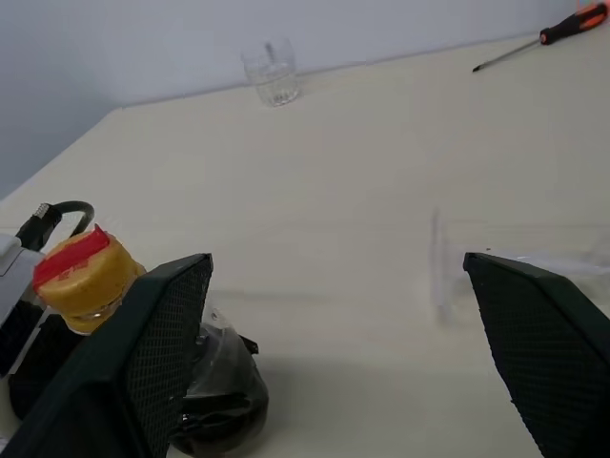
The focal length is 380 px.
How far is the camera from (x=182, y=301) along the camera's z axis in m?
0.080

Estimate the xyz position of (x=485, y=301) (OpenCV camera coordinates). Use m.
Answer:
(0.047, 0.018, 0.094)

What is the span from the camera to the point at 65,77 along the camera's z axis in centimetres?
83.9

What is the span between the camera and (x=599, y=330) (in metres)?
0.063

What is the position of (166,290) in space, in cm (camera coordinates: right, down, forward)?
(-2.6, 1.2, 7.3)

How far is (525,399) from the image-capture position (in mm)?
78

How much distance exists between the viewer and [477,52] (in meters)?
0.537

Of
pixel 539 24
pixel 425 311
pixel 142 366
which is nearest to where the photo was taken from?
pixel 142 366

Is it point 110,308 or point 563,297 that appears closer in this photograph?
point 563,297

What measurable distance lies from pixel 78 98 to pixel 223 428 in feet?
3.018

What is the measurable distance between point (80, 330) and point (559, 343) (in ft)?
0.447

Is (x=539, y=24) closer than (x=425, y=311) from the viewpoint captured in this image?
No

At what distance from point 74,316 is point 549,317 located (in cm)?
13.4

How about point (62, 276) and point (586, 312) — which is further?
point (62, 276)

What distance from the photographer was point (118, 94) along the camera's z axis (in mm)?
835

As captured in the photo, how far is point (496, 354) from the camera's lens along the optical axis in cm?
8.9

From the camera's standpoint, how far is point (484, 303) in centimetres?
9.4

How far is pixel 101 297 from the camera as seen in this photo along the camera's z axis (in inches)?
4.85

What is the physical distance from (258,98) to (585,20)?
476 mm

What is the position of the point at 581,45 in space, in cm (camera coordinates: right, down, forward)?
(35.7, -23.2, 46.8)

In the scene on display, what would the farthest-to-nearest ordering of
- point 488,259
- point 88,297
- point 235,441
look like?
point 235,441
point 88,297
point 488,259

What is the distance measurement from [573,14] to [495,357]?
0.600m
